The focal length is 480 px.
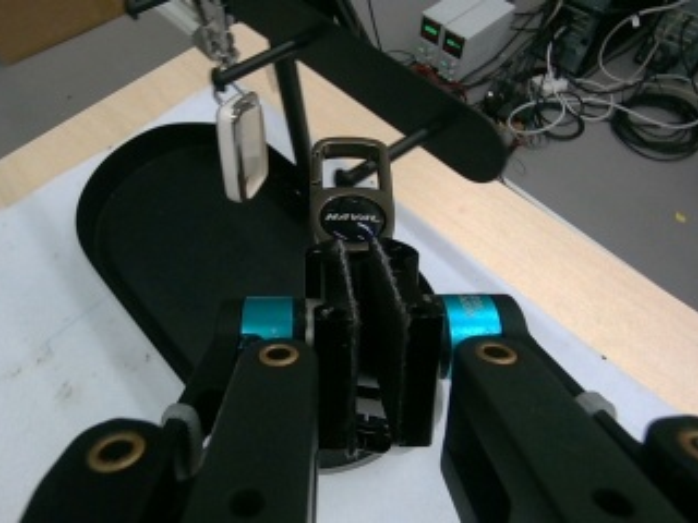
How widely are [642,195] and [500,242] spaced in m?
1.02

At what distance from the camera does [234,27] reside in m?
0.52

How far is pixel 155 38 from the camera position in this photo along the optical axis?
58.64 inches

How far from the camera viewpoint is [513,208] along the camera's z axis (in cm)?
38.8

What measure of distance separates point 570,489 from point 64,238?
38.8 cm

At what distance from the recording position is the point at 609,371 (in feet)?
0.99

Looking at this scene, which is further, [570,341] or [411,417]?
[570,341]

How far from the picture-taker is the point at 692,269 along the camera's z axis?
109.3 cm

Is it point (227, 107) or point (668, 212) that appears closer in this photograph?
point (227, 107)

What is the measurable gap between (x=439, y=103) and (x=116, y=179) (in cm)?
30.9

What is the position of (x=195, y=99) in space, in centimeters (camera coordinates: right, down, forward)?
(-14.5, -15.3, 43.4)

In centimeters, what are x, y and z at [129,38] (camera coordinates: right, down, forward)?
(-71.9, -73.5, 148.9)

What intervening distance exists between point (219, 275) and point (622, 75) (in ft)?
4.81

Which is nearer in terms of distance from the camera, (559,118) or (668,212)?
(668,212)

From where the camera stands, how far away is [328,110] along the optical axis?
445 millimetres

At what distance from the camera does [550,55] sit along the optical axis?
1.37m

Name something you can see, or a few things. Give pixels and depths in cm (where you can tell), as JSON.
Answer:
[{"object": "silver tag", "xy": [241, 140], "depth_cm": 27.1}, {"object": "black oval tray", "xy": [140, 238], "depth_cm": 34.8}, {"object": "rack", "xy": [369, 83], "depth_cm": 17.0}, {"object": "keyring", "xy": [347, 205]}]

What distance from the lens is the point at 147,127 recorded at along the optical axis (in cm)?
42.5
